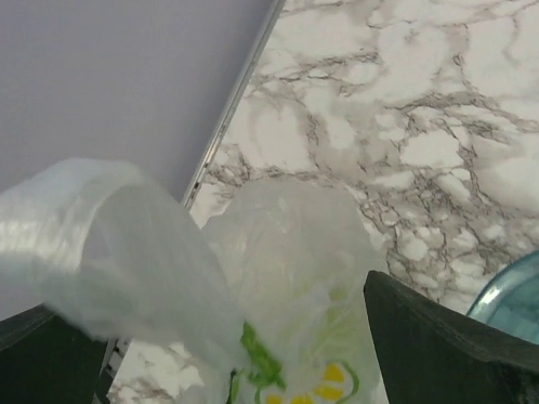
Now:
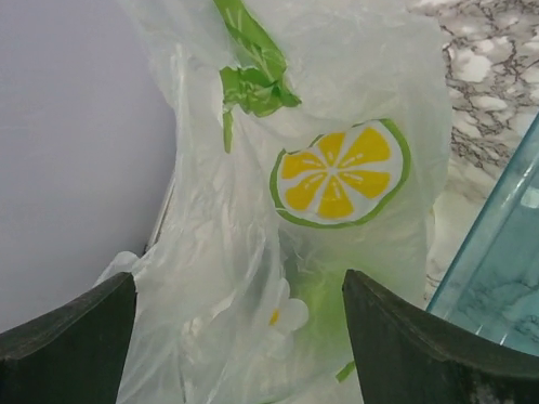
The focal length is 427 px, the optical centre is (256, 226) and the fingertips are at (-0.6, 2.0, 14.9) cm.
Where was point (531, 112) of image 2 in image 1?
[456, 297]
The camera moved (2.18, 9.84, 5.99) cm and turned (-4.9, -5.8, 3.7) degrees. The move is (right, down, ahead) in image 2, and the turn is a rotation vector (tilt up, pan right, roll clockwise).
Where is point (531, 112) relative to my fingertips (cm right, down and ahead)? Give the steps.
Match in image 1: (456, 297)
Lens distortion: small
Corrected for the turn = (456, 297) rotated by (4.9, 5.8, -3.7) degrees = (513, 248)
Shift in y = 248 - 112 = 136 px
Pixels from centre = 248 - 226 = 22 px
Depth = (focal length * move down - pixels from centre * move ahead) / shift = (427 * 9.84 - 22 * 5.99) / 136 = (4201.68 - 131.78) / 136 = 4069.9 / 136 = 29.9 cm
Right of the camera ~ 19.6 cm
Down from the camera ~ -8.1 cm
From the fingertips = (right, down, depth) - fingertips = (19.6, -8.1, 29.9) - (-0.6, 2.0, 14.9) = (20.2, -10.1, 15.0) cm
Between the fingers? no
